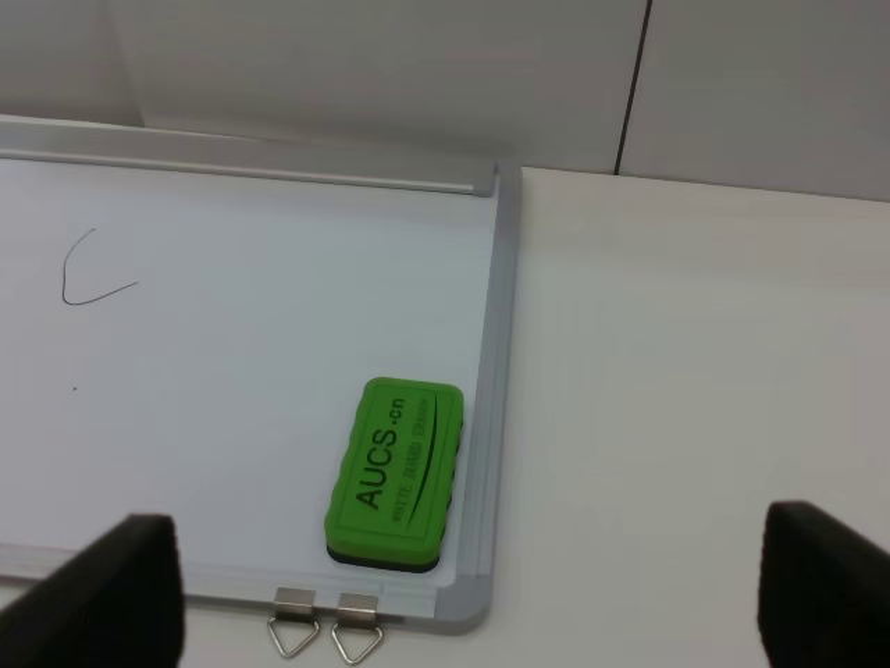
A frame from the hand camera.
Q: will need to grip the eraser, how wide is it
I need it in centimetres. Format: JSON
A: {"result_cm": 5.8}
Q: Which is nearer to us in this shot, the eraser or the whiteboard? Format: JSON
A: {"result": "eraser"}
